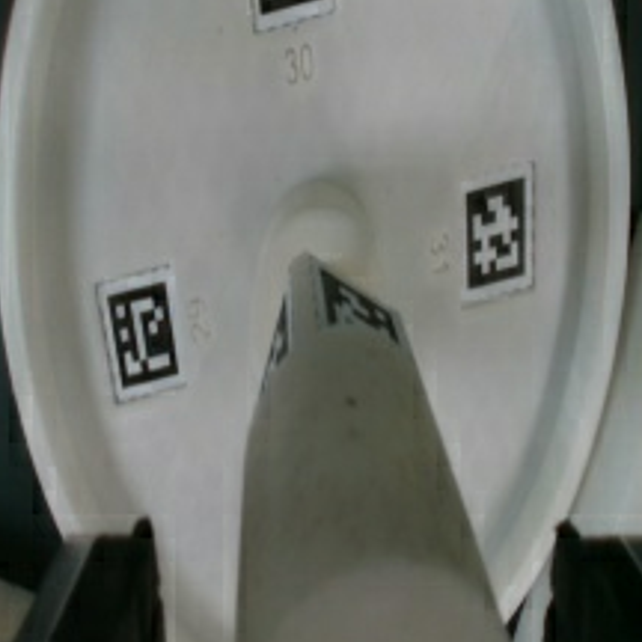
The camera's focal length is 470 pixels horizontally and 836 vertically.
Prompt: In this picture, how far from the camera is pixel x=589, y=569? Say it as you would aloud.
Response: seven centimetres

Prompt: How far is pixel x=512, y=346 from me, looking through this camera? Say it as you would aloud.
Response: seventeen centimetres

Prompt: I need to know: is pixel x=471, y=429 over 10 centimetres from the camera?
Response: yep

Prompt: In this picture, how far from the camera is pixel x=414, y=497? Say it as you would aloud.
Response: seven centimetres

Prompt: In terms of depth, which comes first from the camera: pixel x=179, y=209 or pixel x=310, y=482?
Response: pixel x=310, y=482

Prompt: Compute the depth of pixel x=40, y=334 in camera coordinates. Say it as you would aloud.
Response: fifteen centimetres

